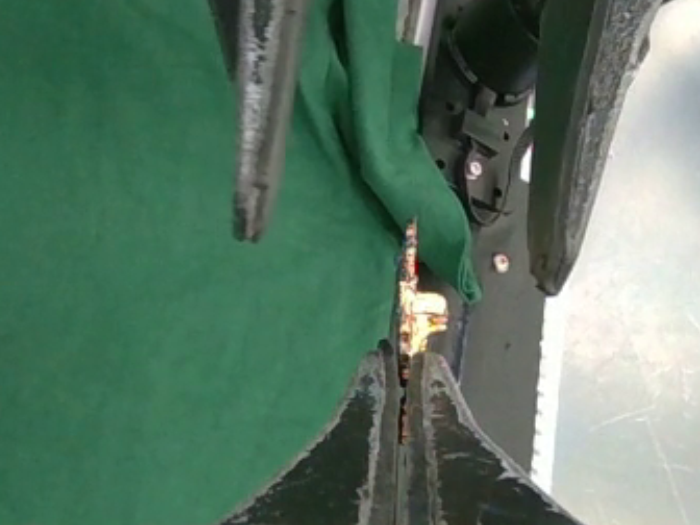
- Is the spot at (94, 34) set back farther from the camera than the spot at (590, 423)? True or false?
- False
- State how much farther from the camera the spot at (503, 55) is than the spot at (490, 476).
- Around 41.0 cm
- Is the distance from the camera to the spot at (628, 313) greater than the distance to the spot at (334, 317)? True or false?
- True
